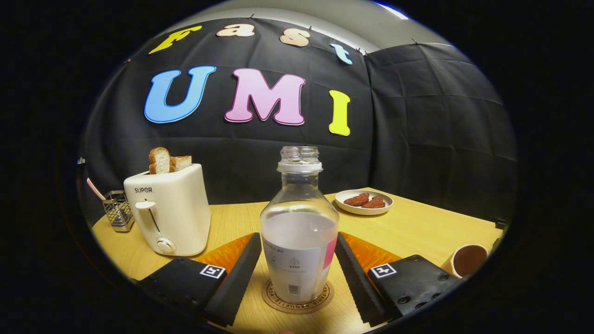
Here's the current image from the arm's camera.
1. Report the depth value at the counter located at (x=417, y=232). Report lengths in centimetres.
27.3 cm
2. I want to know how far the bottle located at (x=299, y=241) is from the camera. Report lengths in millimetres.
95 mm
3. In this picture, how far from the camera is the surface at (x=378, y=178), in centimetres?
102.9 cm
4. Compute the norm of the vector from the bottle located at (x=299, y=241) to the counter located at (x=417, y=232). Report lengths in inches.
14.4 in
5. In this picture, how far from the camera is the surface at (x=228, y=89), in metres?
0.466 m
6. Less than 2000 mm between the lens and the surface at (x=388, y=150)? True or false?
true
